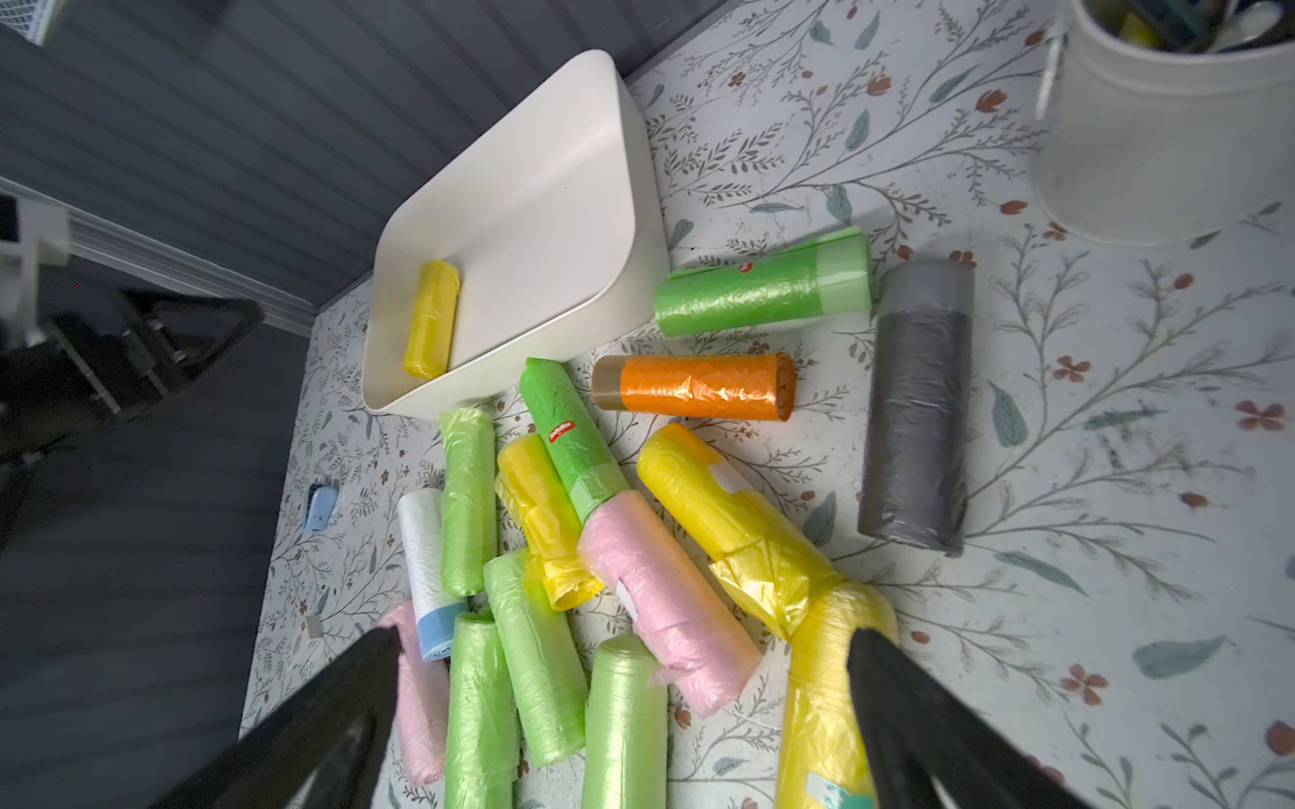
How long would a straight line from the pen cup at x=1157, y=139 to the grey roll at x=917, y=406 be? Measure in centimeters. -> ~13.1 centimeters.
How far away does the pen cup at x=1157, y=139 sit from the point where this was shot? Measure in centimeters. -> ~18.4 centimeters.
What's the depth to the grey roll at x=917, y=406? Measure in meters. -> ~0.238 meters.
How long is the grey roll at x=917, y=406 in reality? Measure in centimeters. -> ~14.5 centimeters.
